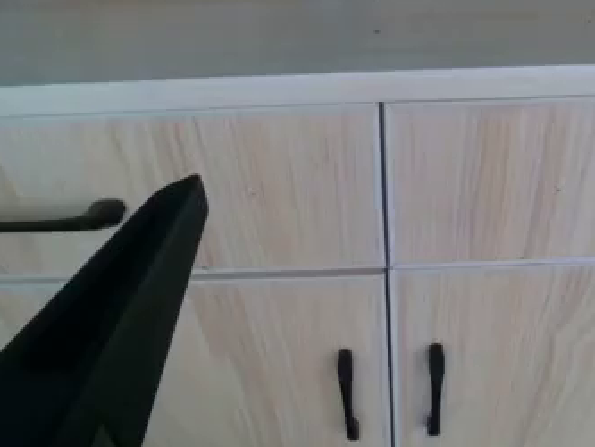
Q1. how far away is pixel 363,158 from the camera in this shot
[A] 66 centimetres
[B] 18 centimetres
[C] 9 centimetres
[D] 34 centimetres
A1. [D] 34 centimetres

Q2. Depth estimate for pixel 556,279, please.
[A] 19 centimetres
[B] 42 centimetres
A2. [B] 42 centimetres

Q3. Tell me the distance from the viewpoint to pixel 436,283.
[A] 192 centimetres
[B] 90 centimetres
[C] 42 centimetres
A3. [C] 42 centimetres

